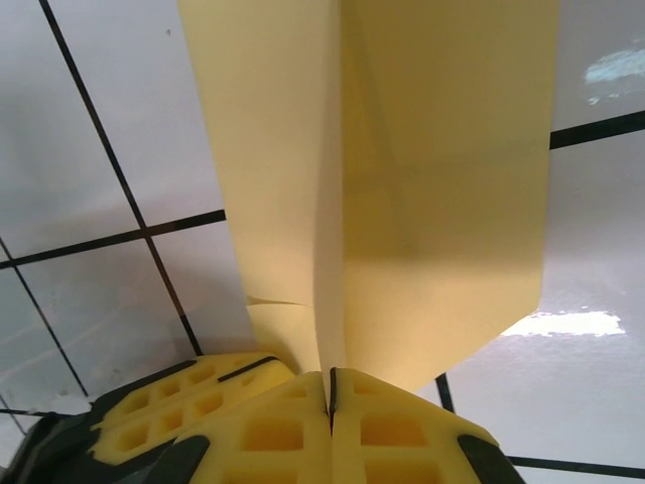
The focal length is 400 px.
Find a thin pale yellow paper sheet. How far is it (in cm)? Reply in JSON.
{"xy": [444, 100], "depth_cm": 9.7}
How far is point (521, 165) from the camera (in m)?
0.10
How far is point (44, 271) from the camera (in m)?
0.19
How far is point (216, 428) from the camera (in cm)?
6.6
